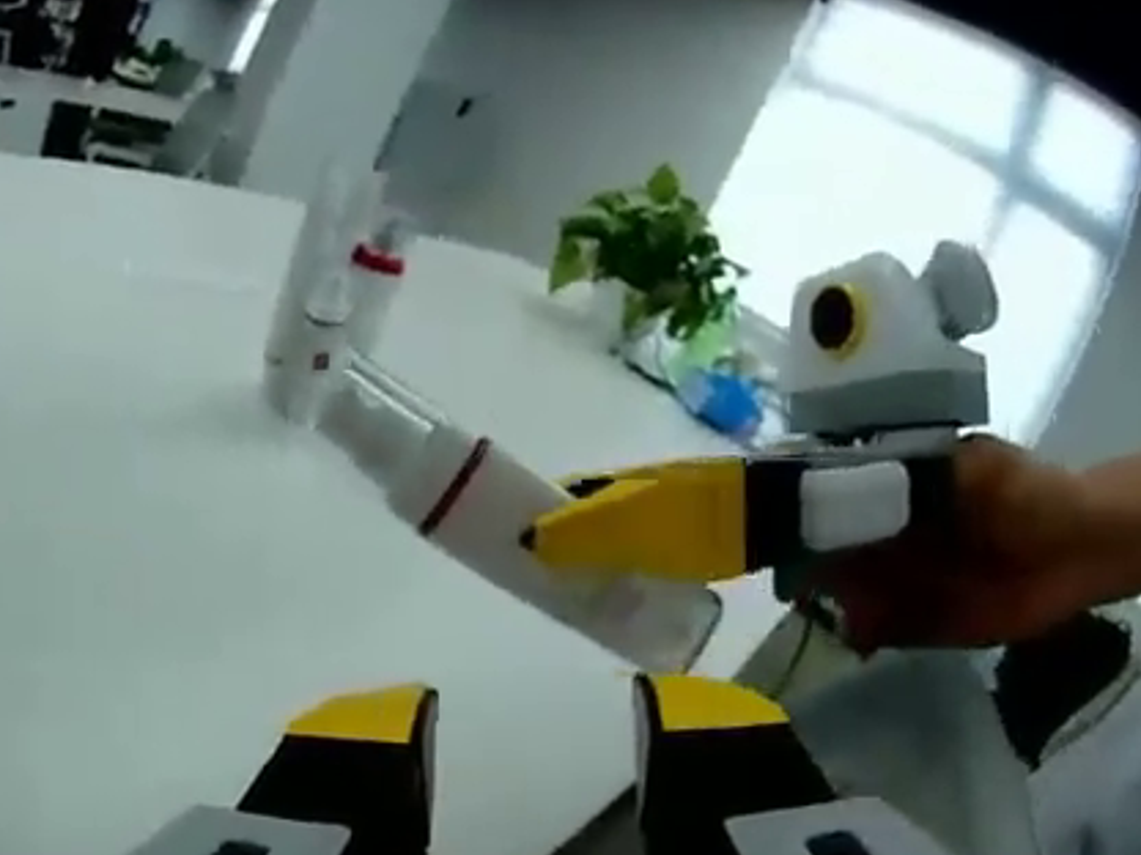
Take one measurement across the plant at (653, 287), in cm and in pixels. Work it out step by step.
Physical size ≈ 35.5 cm
Edge pixels: (590, 199), (687, 335)
Apparent size = sqrt((687 - 590)^2 + (335 - 199)^2) = 167 px
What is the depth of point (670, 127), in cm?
255.2
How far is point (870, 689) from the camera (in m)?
0.221
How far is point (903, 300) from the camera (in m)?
0.166
